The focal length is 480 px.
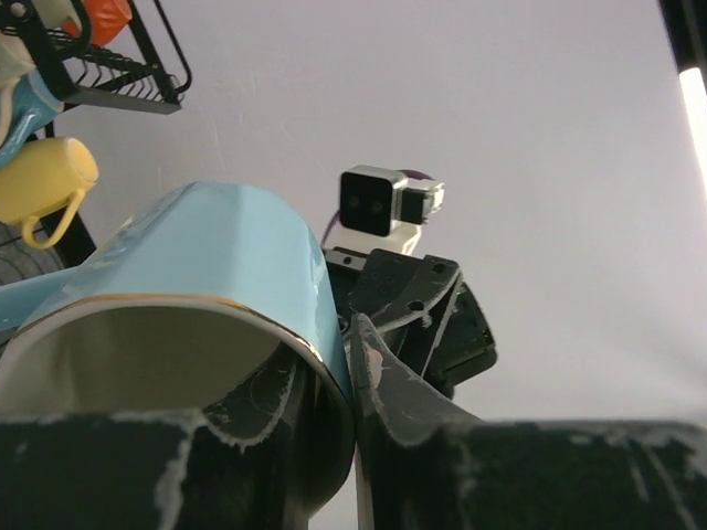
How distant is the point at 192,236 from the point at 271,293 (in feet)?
0.092

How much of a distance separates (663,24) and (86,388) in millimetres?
889

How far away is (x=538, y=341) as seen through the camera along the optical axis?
0.796m

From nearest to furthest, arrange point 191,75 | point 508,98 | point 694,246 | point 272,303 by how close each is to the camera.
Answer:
1. point 272,303
2. point 191,75
3. point 508,98
4. point 694,246

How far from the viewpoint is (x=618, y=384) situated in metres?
0.813

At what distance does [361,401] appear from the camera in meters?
0.088

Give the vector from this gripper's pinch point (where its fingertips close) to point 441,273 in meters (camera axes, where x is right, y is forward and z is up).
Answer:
(0.057, 0.128, 0.014)

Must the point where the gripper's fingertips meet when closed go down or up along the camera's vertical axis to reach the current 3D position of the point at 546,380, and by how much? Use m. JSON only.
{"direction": "down", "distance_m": 0.175}

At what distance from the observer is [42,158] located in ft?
1.620

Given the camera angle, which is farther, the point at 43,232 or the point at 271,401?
the point at 43,232

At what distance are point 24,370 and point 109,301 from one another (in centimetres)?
3.6

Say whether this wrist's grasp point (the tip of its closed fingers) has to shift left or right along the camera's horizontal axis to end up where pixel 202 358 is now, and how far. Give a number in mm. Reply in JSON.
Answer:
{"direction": "left", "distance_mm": 41}

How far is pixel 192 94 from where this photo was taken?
0.707 meters

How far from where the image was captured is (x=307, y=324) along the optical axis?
0.106m

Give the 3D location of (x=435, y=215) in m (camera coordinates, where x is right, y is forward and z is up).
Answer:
(0.128, 0.753, 0.077)

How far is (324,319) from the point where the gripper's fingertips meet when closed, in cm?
3.2

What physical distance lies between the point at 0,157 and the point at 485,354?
50.7 cm

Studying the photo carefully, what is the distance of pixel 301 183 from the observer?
735 millimetres

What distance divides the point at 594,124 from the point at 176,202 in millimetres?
758

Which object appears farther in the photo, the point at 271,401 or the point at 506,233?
the point at 506,233

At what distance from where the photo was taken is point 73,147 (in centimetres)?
51.2

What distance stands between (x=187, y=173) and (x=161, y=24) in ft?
0.716

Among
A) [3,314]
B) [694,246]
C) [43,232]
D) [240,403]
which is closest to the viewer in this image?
[240,403]

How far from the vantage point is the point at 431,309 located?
27.1 cm

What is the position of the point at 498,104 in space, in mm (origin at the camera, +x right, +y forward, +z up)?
(219, 728, 243)

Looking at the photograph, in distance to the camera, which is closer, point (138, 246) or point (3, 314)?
point (138, 246)

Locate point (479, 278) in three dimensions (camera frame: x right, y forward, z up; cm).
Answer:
(20.2, 77.2, -2.2)
